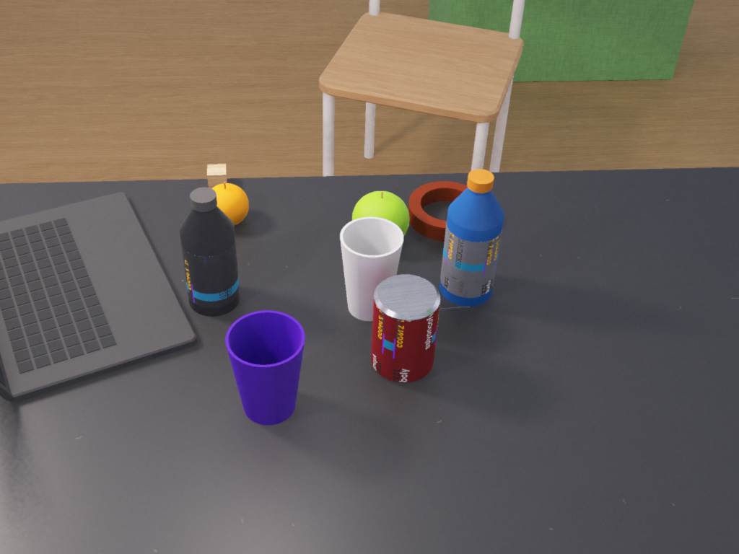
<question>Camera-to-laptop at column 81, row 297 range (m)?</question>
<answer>By my estimate, the laptop at column 81, row 297 is 1.15 m from the camera.</answer>
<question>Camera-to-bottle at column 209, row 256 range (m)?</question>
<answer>By my estimate, the bottle at column 209, row 256 is 1.08 m from the camera.</answer>
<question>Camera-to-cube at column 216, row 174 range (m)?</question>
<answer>By my estimate, the cube at column 216, row 174 is 1.32 m from the camera.</answer>
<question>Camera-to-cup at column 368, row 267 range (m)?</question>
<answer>By my estimate, the cup at column 368, row 267 is 1.08 m from the camera.</answer>
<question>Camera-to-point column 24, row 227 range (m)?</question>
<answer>By my estimate, point column 24, row 227 is 1.24 m from the camera.</answer>
